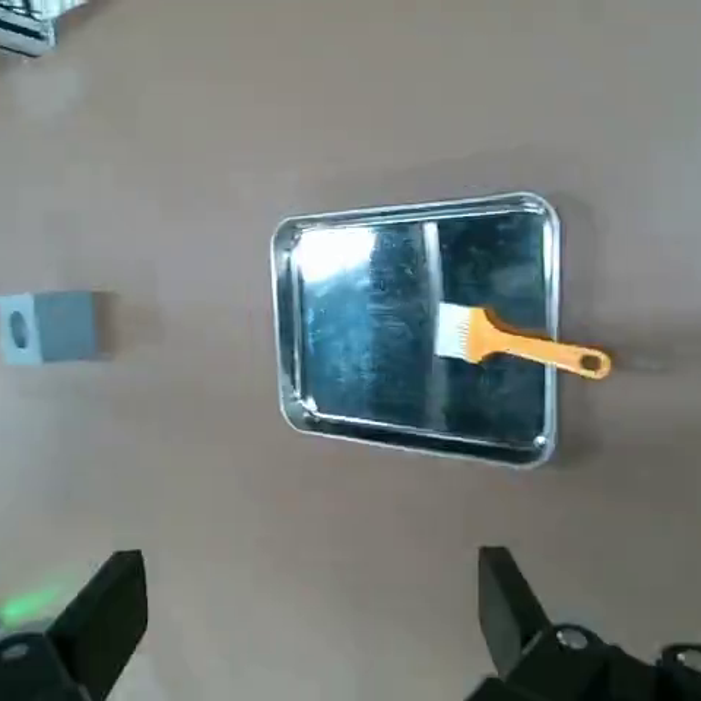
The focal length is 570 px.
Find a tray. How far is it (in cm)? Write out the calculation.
Location: (364, 276)
Edges: (415, 205), (415, 449)
Apparent span = 449 - 205 = 244 px
Real span ~ 20.6 cm
Depth = focal length * real span / apparent span = 570 * 20.6 / 244 = 48.1 cm
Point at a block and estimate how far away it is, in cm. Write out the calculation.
Location: (46, 327)
Edges: (44, 292), (51, 361)
Apparent span = sqrt((51 - 44)**2 + (361 - 292)**2) = 69 px
Real span ~ 8.6 cm
Depth = focal length * real span / apparent span = 570 * 8.6 / 69 = 71.0 cm
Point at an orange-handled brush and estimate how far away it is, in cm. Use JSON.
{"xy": [470, 336], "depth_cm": 44.8}
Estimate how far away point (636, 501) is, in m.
0.401
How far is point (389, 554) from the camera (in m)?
0.533
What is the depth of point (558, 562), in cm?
43.9
